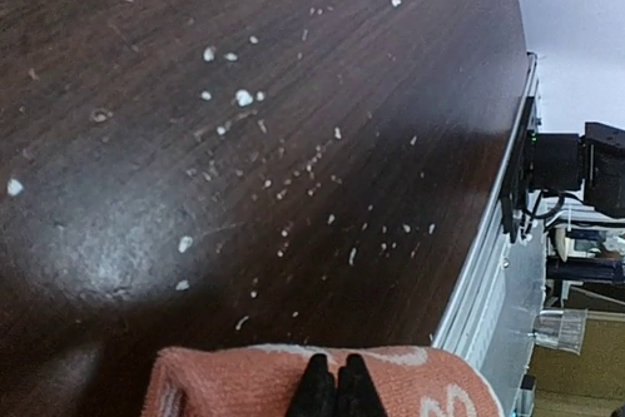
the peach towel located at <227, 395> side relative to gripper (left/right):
Left.
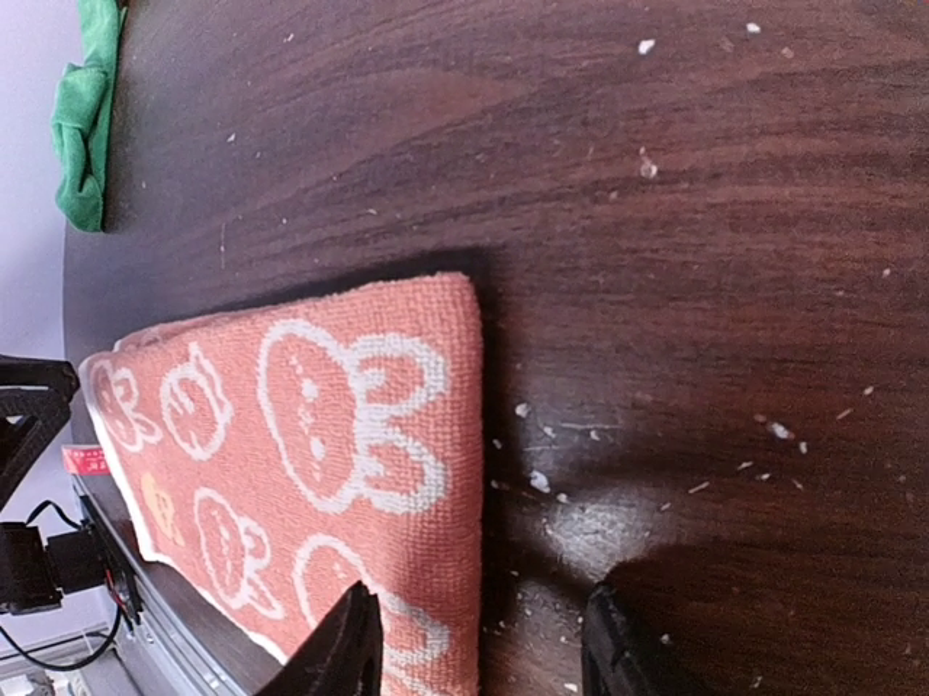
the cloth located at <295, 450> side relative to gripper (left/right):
Left.
